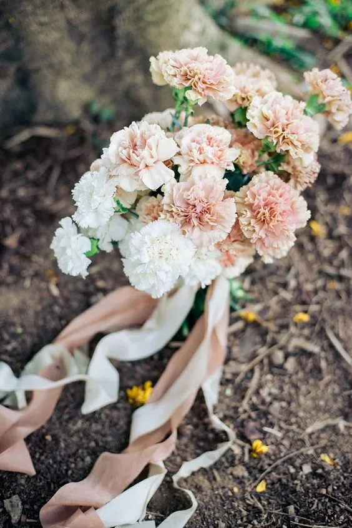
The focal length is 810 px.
the white carnation @ [157, 257] range from camera (centimetres): 65
nearest pick (the surface at [193, 66], the surface at [0, 83]): surface at [193, 66]
depth order the pink carnation @ [270, 215] vs the surface at [127, 293] - farther: surface at [127, 293]
the surface at [38, 61] depth estimate (centimetres): 100
the pink carnation @ [270, 215] distance from the surface at [127, 293] (centimetres): 25
